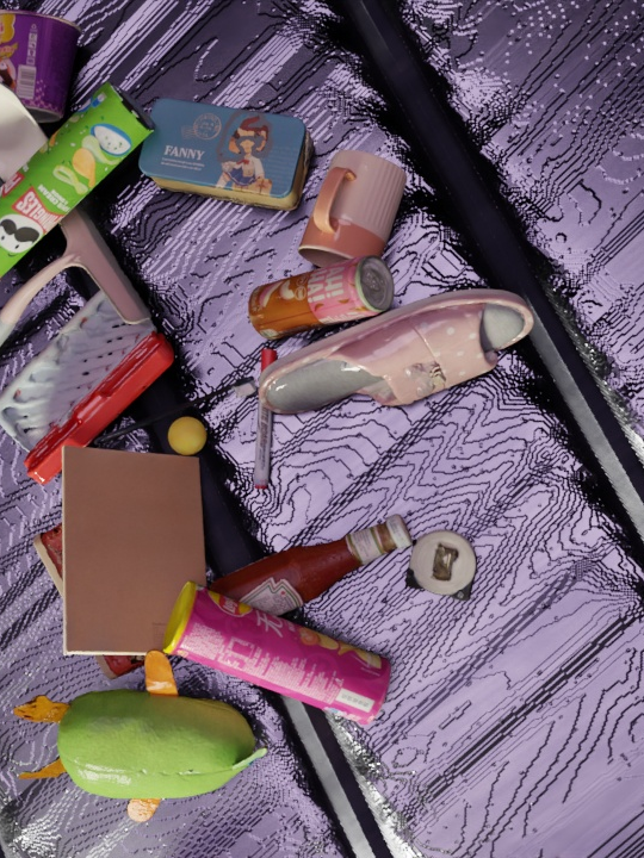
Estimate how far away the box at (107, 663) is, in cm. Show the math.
Edge pixels: (41, 533), (126, 673)
Real span across the line of sight ≈ 16.8 cm
Apparent span = √((126 - 41)² + (673 - 533)²) = 164 px
Focal length ≈ 1090 px
Distance from the camera = focal length × real span / apparent span = 1090 × 16.8 / 164 = 111.7 cm
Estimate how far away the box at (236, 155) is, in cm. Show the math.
Edge pixels: (144, 140), (309, 167)
Real span across the line of sight ≈ 17.5 cm
Apparent span = √((309 - 144)² + (167 - 140)²) = 167 px
Distance from the camera = focal length × real span / apparent span = 1090 × 17.5 / 167 = 114.2 cm
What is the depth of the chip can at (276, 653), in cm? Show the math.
Edge pixels: (170, 614), (386, 693)
Real span across the line of sight ≈ 22.0 cm
Apparent span = √((386 - 170)² + (693 - 614)²) = 230 px
Distance from the camera = focal length × real span / apparent span = 1090 × 22.0 / 230 = 104.3 cm
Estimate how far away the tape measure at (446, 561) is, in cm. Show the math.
Edge pixels: (410, 555), (476, 570)
Real span across the line of sight ≈ 6.6 cm
Apparent span = √((476 - 410)² + (570 - 555)²) = 68 px
Distance from the camera = focal length × real span / apparent span = 1090 × 6.6 / 68 = 105.8 cm
